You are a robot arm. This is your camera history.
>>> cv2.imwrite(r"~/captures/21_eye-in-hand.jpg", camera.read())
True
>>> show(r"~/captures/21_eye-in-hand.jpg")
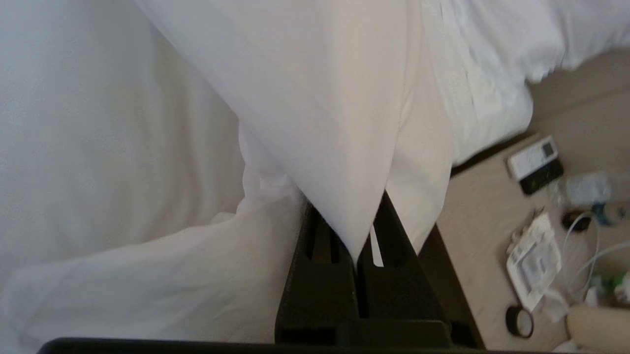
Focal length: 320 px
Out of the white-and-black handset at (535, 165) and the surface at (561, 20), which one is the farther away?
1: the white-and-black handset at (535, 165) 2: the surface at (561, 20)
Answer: 1: the white-and-black handset at (535, 165)
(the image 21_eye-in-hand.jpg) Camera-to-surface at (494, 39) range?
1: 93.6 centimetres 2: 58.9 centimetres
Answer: 2: 58.9 centimetres
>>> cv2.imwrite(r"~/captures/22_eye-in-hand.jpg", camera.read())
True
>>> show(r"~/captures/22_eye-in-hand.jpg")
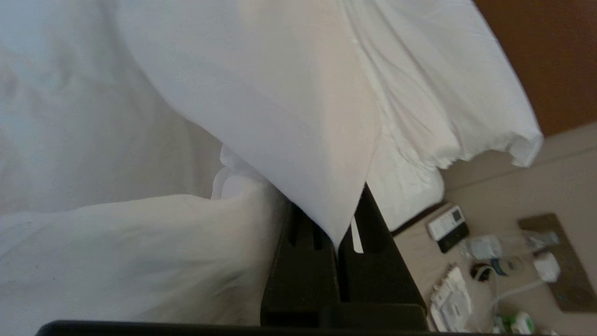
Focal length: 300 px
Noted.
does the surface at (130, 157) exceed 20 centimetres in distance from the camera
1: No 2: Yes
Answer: 2: Yes
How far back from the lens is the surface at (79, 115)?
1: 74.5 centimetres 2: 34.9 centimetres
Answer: 2: 34.9 centimetres
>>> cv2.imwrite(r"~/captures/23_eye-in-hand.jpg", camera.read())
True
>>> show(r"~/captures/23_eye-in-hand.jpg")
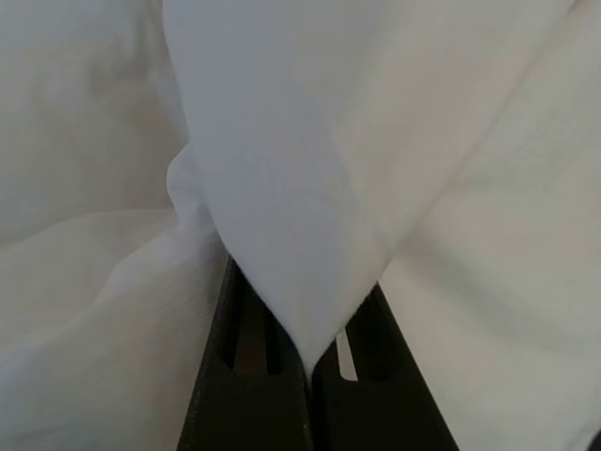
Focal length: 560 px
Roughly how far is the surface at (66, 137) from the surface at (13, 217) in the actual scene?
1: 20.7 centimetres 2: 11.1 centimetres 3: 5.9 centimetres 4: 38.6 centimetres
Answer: 3: 5.9 centimetres
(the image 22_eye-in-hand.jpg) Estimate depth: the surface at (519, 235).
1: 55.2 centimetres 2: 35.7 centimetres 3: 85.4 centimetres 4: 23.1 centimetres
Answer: 3: 85.4 centimetres
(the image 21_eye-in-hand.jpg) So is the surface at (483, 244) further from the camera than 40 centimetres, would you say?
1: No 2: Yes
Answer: 2: Yes
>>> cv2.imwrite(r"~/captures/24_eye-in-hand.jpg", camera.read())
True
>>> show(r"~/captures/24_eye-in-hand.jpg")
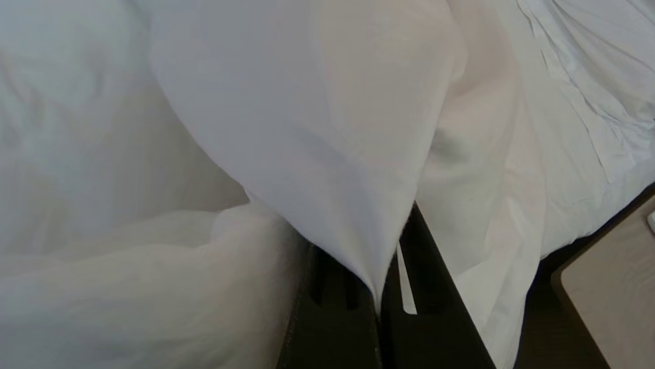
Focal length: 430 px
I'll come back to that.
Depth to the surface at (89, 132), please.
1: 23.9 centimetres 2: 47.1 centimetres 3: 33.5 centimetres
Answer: 3: 33.5 centimetres
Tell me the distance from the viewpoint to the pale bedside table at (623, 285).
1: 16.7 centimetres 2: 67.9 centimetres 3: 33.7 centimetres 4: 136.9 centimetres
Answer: 2: 67.9 centimetres
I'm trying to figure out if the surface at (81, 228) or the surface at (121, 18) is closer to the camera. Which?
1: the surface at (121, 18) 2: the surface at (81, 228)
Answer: 2: the surface at (81, 228)
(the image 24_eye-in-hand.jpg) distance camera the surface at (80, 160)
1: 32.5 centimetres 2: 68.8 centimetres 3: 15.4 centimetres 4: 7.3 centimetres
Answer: 1: 32.5 centimetres
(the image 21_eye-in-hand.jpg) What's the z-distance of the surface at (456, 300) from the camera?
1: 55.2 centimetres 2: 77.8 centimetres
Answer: 1: 55.2 centimetres
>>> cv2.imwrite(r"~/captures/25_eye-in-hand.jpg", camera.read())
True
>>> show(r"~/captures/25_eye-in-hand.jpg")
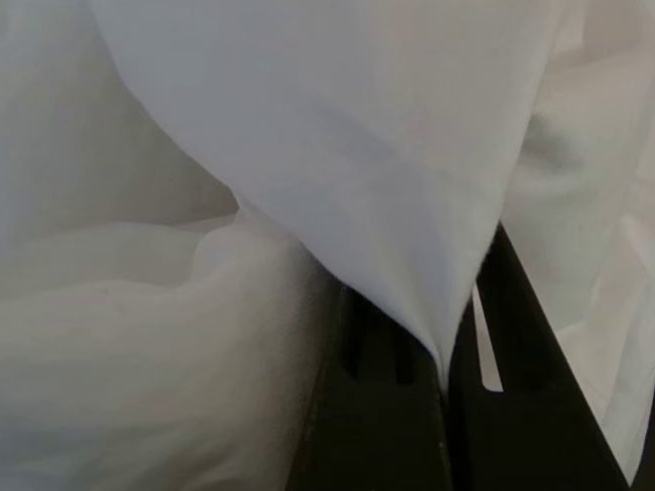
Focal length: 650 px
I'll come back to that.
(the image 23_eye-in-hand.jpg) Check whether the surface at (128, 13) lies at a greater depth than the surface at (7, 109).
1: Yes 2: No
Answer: 1: Yes
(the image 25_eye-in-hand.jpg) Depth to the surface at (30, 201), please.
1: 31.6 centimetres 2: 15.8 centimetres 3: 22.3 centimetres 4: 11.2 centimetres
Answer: 1: 31.6 centimetres
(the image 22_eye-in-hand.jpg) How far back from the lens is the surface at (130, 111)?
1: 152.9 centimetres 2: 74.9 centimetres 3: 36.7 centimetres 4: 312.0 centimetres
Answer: 3: 36.7 centimetres
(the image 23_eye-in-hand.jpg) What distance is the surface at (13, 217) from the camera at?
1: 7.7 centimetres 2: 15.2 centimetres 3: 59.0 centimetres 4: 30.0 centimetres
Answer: 4: 30.0 centimetres
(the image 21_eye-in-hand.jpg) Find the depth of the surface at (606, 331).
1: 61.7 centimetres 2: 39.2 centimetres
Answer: 1: 61.7 centimetres
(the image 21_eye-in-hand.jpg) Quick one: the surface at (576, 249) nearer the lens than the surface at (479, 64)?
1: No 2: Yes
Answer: 1: No
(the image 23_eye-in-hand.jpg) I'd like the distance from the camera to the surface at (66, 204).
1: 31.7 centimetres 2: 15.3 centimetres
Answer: 1: 31.7 centimetres
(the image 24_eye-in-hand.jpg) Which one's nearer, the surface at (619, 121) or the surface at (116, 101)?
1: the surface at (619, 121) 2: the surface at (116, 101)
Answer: 2: the surface at (116, 101)
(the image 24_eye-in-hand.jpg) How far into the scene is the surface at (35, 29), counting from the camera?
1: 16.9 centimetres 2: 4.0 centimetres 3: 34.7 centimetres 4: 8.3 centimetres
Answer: 3: 34.7 centimetres
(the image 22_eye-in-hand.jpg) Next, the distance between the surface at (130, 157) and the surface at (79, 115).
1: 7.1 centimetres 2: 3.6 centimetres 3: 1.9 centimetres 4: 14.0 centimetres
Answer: 1: 7.1 centimetres
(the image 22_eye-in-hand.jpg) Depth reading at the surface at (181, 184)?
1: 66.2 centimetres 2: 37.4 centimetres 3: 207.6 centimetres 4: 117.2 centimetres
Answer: 2: 37.4 centimetres
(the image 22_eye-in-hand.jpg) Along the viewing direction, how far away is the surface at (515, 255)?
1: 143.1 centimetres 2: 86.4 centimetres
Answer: 2: 86.4 centimetres
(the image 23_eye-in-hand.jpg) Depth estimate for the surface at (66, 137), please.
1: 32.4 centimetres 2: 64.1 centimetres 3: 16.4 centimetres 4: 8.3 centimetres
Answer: 1: 32.4 centimetres
